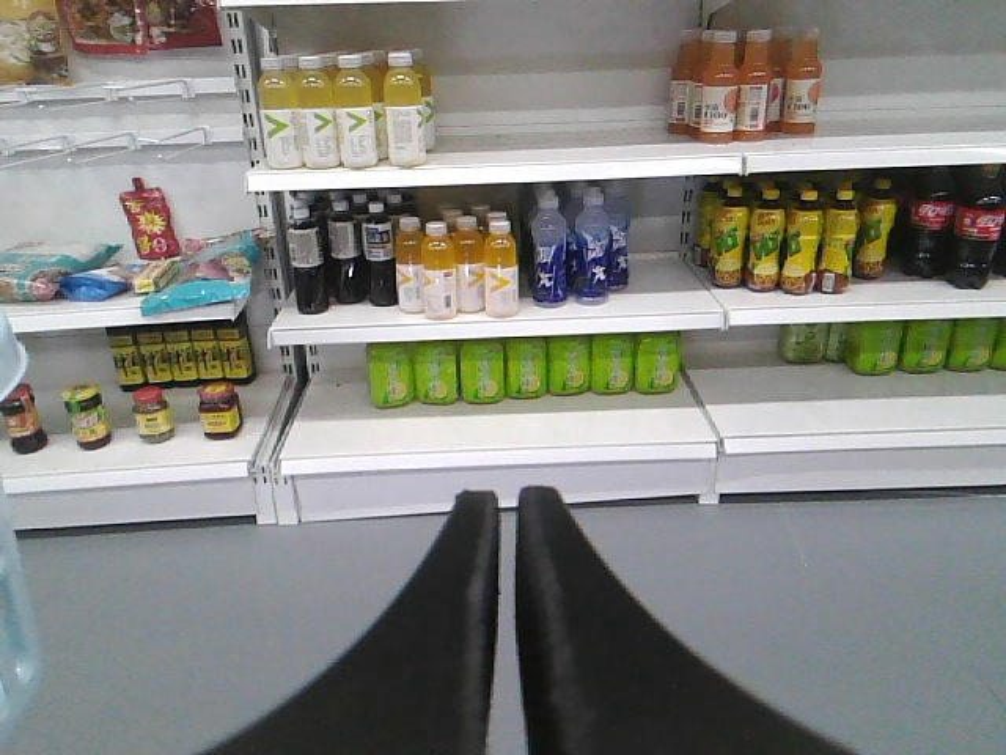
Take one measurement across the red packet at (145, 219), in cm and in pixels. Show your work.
Physical span: about 8.2 cm
Edges: (131, 225), (168, 212)
Span in the image = sqrt((168 - 131)^2 + (225 - 212)^2) = 39 px
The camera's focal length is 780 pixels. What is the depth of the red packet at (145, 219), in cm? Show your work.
Depth = focal length * physical span / span in the image = 780 * 8.2 / 39 = 164.0 cm
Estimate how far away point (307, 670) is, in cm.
129.6
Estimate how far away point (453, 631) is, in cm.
7.8
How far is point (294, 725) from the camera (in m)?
0.062
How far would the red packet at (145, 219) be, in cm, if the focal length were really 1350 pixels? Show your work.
Depth = focal length * physical span / span in the image = 1350 * 8.2 / 39 = 283.8 cm
